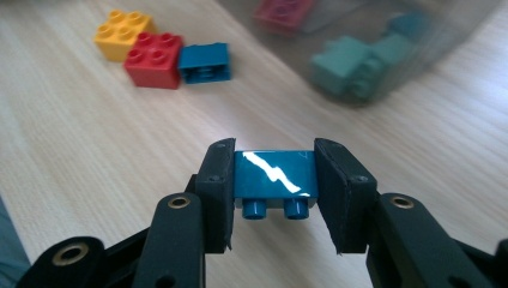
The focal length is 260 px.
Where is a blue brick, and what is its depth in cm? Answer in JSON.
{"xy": [204, 61], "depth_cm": 16.4}
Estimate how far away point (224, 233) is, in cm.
7.4
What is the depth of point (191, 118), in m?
0.16
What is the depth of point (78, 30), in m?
0.21
